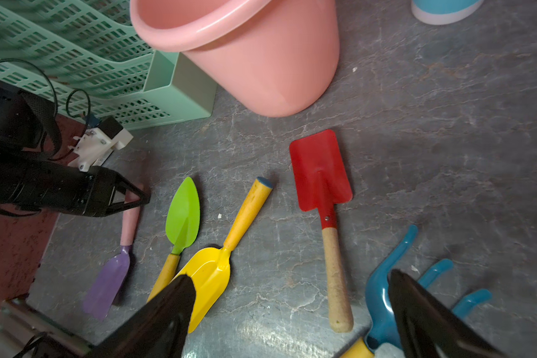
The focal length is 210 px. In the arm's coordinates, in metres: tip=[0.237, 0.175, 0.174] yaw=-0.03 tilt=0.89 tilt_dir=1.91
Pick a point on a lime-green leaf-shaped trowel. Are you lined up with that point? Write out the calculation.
Lime-green leaf-shaped trowel: at (183, 211)
Where the gripper would land if it went straight down: (348, 264)
Offset right in the image ≈ -0.257 m
Offset up in the image ≈ 0.067 m
Image right, in the arm's axes = (cos(yaw), sin(yaw)) = (cos(-0.03), sin(-0.03)) = (1.000, -0.030)
Image up, in the arm's axes = (-sin(yaw), cos(yaw)) = (0.030, 1.000)
Move = offset right × image right + offset up × image up = -0.257 × (1.000, -0.030) + 0.067 × (0.030, 1.000) = (-0.255, 0.075) m
Goal = tip + move = (0.237, 0.175) + (-0.255, 0.075) = (-0.018, 0.250) m
Length of the move = √((-0.255)² + 0.075²) = 0.266 m
Lined up (within 0.02 m)? 0.266 ≥ 0.02, so no
